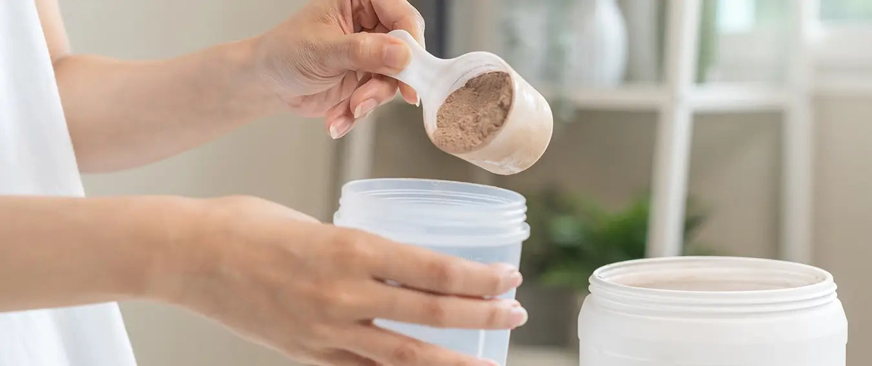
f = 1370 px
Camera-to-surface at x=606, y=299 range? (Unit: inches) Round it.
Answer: About 25 inches.
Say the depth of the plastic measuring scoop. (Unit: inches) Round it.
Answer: About 25 inches.
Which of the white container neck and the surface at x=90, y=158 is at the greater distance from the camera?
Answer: The surface at x=90, y=158.
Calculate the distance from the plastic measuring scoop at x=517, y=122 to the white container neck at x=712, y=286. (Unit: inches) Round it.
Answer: About 5 inches.
